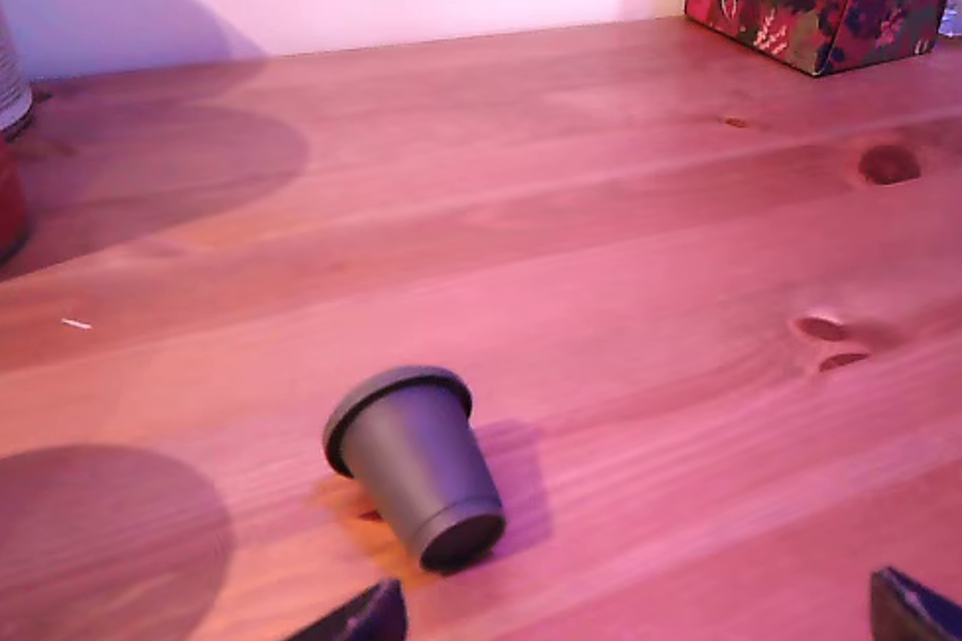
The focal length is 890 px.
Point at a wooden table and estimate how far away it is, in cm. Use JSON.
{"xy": [750, 219], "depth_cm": 35.1}
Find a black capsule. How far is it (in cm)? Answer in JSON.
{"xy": [414, 461], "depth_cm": 19.5}
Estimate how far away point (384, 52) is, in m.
0.477
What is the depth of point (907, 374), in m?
0.275
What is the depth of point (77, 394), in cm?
24.6
